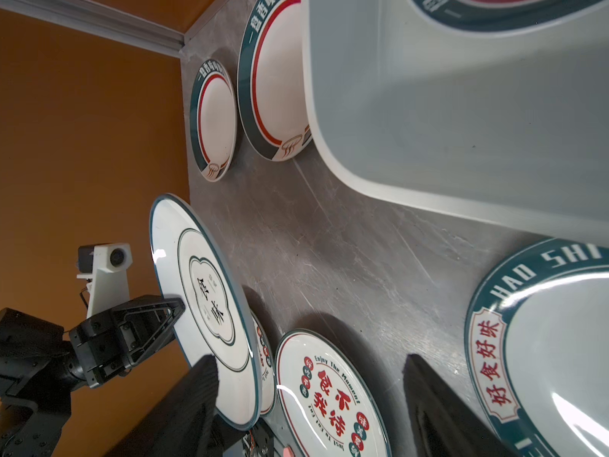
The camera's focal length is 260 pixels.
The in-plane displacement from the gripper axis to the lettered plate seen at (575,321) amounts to 16.9 cm to the right and 3.8 cm down.
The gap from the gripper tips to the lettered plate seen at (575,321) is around 18.1 cm.
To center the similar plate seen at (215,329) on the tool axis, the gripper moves 8.7 cm to the left and 10.8 cm down.
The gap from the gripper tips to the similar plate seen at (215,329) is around 17.9 cm.
